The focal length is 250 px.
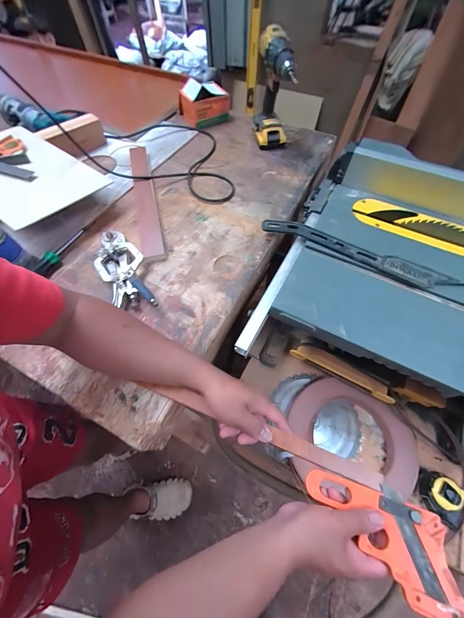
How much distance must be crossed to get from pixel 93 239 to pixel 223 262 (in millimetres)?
308

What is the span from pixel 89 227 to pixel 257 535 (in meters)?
0.653

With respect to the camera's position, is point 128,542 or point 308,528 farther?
point 128,542

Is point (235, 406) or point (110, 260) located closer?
point (235, 406)

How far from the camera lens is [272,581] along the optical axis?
0.843 ft

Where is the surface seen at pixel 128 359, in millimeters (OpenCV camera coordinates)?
(-146, 71, 346)

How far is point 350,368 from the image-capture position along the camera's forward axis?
2.101 feet

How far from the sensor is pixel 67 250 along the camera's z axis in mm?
554

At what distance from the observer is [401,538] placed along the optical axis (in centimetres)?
29.0

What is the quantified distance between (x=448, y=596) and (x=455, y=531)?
37.4 cm

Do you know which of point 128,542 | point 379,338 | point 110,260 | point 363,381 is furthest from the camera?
point 128,542

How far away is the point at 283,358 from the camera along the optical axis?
731 millimetres

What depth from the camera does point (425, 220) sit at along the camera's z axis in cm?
52.2

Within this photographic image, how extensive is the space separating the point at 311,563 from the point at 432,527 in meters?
0.151

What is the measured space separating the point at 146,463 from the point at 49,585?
654 mm

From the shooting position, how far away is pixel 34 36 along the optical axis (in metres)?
1.148

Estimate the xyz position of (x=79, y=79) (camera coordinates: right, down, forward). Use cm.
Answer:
(-62.3, -93.9, 100.9)

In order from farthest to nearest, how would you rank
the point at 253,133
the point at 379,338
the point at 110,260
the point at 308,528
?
the point at 253,133 > the point at 110,260 > the point at 379,338 > the point at 308,528

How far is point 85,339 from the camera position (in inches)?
13.07

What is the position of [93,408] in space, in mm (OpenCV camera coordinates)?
(-216, 156, 386)

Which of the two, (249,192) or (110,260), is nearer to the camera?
(110,260)

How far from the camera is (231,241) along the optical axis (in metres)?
0.569

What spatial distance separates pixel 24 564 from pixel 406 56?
1.968m
